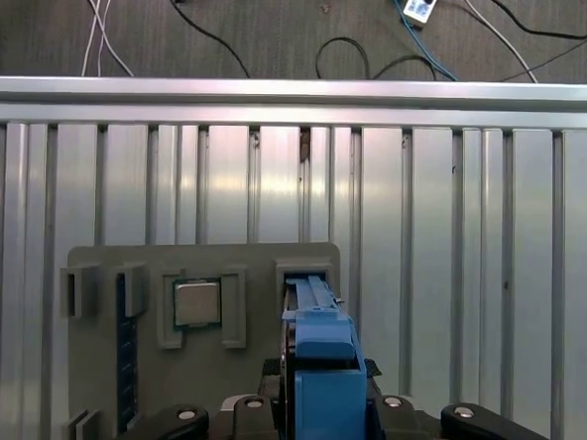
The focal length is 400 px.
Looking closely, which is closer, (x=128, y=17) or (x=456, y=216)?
(x=456, y=216)

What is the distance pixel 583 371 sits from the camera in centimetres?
30.5

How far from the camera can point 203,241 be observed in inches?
12.09

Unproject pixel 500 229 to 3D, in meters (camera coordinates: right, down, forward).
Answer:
(0.163, 0.007, 0.309)

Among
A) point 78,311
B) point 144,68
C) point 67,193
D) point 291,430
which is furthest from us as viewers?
point 144,68

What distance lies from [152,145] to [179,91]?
4.8cm

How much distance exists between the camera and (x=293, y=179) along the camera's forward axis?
1.013 feet

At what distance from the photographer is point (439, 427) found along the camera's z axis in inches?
4.33

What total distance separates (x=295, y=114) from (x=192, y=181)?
97 millimetres

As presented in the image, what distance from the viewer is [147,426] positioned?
0.324 ft

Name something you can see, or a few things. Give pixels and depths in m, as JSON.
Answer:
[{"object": "small square processor chip", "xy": [196, 302], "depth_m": 0.286}]

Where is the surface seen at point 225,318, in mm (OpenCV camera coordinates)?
(-50, 72, 288)

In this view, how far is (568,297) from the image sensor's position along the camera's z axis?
12.10 inches

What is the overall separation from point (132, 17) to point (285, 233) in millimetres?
1171

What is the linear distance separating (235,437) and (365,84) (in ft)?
0.915

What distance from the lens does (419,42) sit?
1179 mm

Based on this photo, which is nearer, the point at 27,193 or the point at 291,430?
the point at 291,430

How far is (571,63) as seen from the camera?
119.2 cm
